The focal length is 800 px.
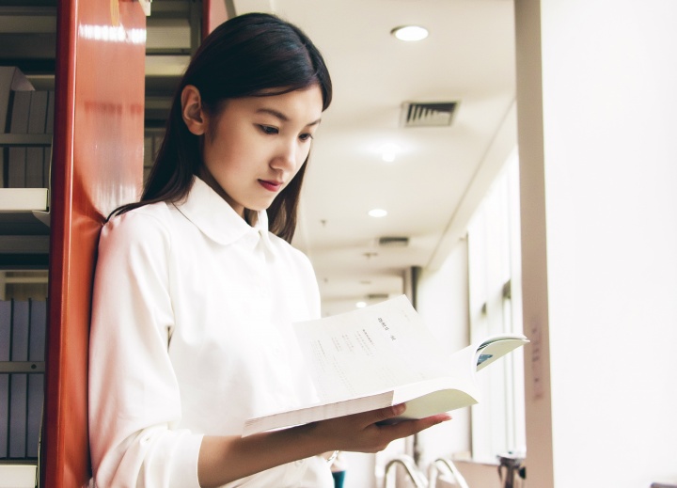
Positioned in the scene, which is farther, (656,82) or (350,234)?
(350,234)

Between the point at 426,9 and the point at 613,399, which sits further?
the point at 426,9

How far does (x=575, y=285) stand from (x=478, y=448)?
6266 mm

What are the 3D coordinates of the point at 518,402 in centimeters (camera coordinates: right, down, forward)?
(159, 140, 707)

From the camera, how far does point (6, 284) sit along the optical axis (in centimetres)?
123

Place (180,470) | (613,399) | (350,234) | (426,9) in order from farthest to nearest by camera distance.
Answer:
(350,234), (426,9), (613,399), (180,470)

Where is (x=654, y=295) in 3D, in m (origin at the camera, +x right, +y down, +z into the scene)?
(1.07, 0.18, 2.72)

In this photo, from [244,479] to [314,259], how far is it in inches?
313

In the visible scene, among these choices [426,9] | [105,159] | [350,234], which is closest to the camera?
[105,159]

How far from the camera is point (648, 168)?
2768 mm

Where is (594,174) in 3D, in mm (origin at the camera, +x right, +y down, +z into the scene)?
(891, -242, 2793)

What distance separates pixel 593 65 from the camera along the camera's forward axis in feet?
9.34

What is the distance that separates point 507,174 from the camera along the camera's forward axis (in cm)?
612

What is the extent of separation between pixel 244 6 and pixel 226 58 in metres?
2.27

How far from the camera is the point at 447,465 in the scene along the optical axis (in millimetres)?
3357

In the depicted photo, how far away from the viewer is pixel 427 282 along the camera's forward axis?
952cm

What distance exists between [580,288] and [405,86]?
1844mm

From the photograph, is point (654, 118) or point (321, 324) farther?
point (654, 118)

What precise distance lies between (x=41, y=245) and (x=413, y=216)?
20.2 ft

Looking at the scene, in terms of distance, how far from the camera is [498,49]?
3.78 metres

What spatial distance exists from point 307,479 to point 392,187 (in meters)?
5.24

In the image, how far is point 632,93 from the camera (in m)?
2.81

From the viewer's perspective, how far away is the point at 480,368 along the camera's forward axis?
1.10 meters
